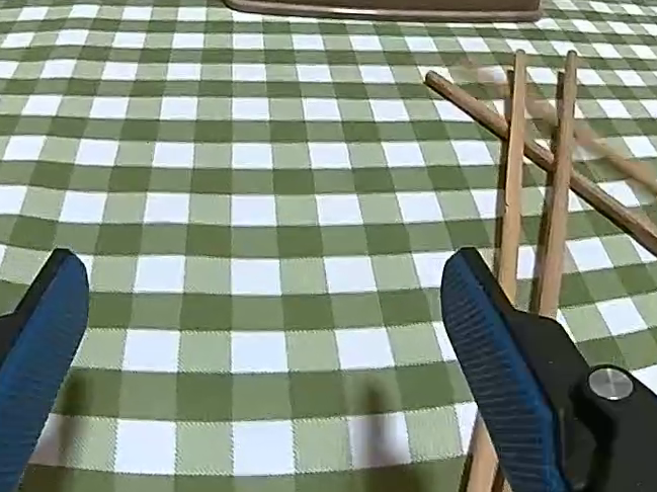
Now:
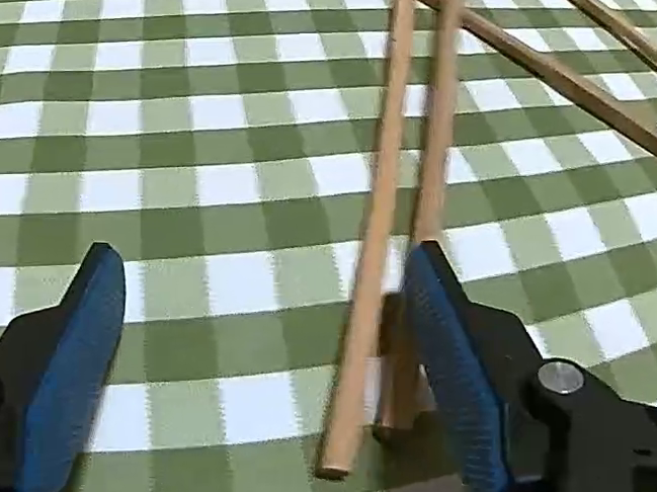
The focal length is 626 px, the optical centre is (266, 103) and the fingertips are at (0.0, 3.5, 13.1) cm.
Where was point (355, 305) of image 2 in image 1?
[474, 460]
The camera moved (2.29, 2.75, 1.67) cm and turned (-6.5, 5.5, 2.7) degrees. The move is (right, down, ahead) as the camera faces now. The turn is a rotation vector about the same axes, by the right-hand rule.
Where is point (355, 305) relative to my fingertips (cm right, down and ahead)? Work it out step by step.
In image 1: (474, 460)
Lens distortion: too large to triangulate
Depth ≈ 12.6 cm
Right of the camera ≈ 1.9 cm
Down from the camera ≈ 4.3 cm
Offset = (right, down, depth) − fingertips = (1.9, 4.3, 12.6) − (0.0, 3.5, 13.1) = (1.9, 0.8, -0.5) cm
Between the fingers? yes
